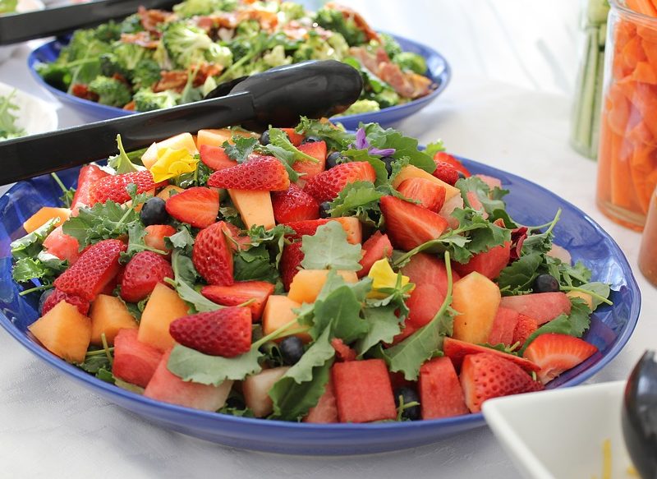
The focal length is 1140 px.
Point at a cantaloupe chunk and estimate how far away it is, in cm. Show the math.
Position in the image: (475, 307)
Opposite edges: (471, 342), (478, 273)
Apparent span = sqrt((478 - 471)^2 + (342 - 273)^2) = 69 px
True span: about 3.7 cm
Distance from the camera = focal length * true span / apparent span = 1140 * 3.7 / 69 = 61.1 cm
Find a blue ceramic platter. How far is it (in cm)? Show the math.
Position in the image: (349, 122)
Opposite edges: (37, 82), (441, 89)
Apparent span = sqrt((441 - 37)^2 + (89 - 82)^2) = 404 px
True span: about 33.7 cm
Distance from the camera = focal length * true span / apparent span = 1140 * 33.7 / 404 = 95.1 cm
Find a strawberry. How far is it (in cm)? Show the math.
Position in the image: (493, 379)
Opposite edges: (459, 379), (542, 384)
Apparent span = sqrt((542 - 459)^2 + (384 - 379)^2) = 83 px
True span: about 4.1 cm
Distance from the camera = focal length * true span / apparent span = 1140 * 4.1 / 83 = 56.3 cm
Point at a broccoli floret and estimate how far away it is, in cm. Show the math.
Position in the image: (193, 47)
Opposite edges: (162, 36), (232, 60)
Apparent span = sqrt((232 - 162)^2 + (60 - 36)^2) = 74 px
True span: about 6.6 cm
Distance from the camera = focal length * true span / apparent span = 1140 * 6.6 / 74 = 101.7 cm
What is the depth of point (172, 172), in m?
0.669
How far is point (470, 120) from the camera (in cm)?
105.5
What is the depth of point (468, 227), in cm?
62.8
